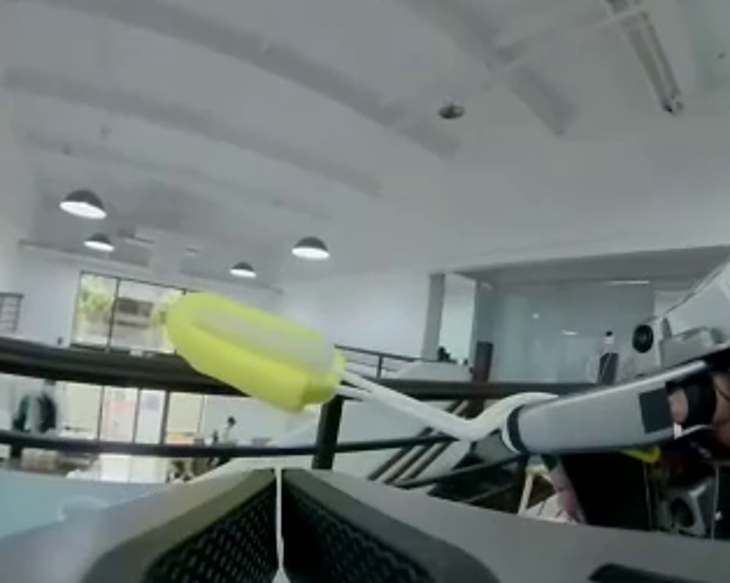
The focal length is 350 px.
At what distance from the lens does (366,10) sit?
2.428 m

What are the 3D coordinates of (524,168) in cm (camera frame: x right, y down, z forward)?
(183.0, -136.4, 387.1)

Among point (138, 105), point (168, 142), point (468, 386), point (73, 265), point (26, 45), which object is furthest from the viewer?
point (73, 265)

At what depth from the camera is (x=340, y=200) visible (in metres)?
5.386

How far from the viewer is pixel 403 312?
4.926 meters

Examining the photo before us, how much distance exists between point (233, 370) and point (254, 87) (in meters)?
3.885

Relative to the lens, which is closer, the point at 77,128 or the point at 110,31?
the point at 110,31

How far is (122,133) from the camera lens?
3443 millimetres

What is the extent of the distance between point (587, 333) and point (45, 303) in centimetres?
806.8

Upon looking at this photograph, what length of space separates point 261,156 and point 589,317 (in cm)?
481.2

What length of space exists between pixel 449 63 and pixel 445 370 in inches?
118.55

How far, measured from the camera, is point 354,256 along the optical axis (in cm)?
554.5

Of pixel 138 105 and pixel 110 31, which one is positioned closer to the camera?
pixel 110 31

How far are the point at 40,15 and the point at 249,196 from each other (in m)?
3.679

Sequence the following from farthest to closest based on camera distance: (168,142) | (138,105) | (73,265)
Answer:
1. (73,265)
2. (168,142)
3. (138,105)

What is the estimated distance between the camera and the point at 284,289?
609.1cm

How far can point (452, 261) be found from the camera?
14.568 ft

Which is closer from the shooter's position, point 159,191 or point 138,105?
point 138,105

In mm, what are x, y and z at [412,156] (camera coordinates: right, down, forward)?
(649, -1710, 4426)

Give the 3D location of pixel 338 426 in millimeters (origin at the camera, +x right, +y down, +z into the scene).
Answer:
(-71, 418, 1050)

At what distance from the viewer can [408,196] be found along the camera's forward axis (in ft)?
16.300

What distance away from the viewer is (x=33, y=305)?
13.172ft

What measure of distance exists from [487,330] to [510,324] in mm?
371
